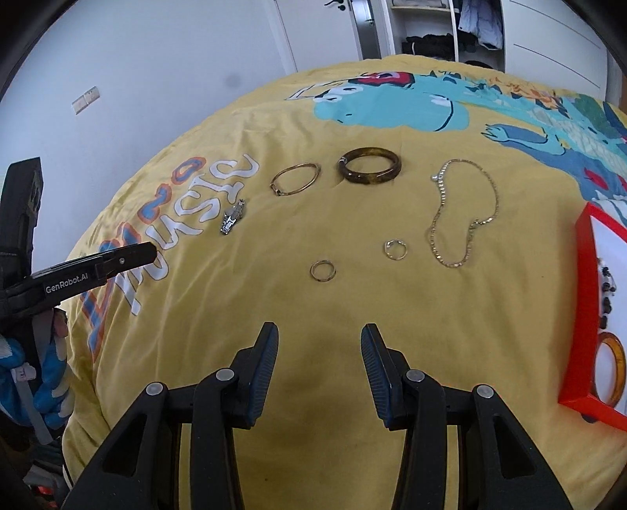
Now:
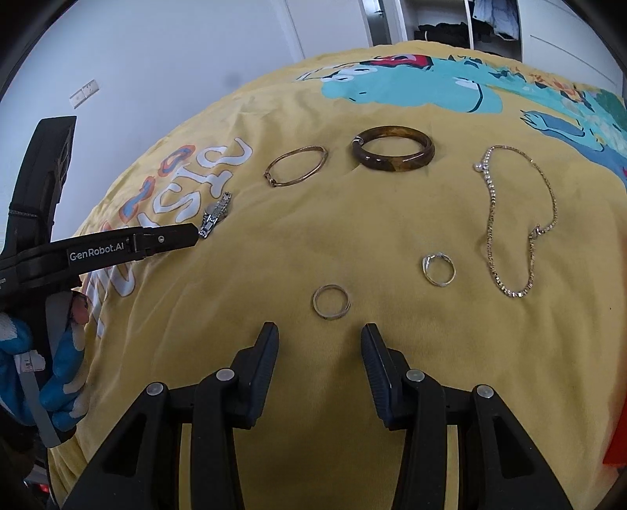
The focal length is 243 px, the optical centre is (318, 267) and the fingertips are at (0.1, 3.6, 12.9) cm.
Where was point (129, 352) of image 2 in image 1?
[163, 333]
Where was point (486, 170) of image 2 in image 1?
[441, 180]
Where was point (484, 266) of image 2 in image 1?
[429, 247]
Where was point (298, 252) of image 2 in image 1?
[297, 244]
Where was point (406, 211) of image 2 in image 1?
[376, 212]
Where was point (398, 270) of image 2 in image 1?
[368, 251]
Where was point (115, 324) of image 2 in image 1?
[148, 305]
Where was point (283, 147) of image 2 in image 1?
[284, 163]
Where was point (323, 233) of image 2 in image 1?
[316, 230]
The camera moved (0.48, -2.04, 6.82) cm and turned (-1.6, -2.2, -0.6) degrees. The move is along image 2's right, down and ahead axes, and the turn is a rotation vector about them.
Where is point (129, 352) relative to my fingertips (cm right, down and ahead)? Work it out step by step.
Match in image 1: (163, 333)
Lens distortion: too large to triangulate
Depth ≈ 13.2 cm
Right of the camera ≈ -14.3 cm
Down from the camera ≈ 6.4 cm
From the fingertips = (right, down, depth) - fingertips = (-14.3, 6.4, 13.2) - (0.1, 3.6, 12.9) = (-14.4, 2.8, 0.3) cm
Is that point where the fingertips would close? no
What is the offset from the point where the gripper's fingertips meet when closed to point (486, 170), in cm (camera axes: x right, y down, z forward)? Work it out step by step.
Match in image 1: (441, 180)
Lens distortion: too large to triangulate
Depth ≈ 15.5 cm
Right of the camera ≈ 14.0 cm
Down from the camera ≈ -8.1 cm
From the fingertips = (right, down, depth) - fingertips = (14.0, -8.1, 15.5) - (0.1, 3.6, 12.9) = (13.9, -11.7, 2.6) cm
Is that point where the fingertips would close? no
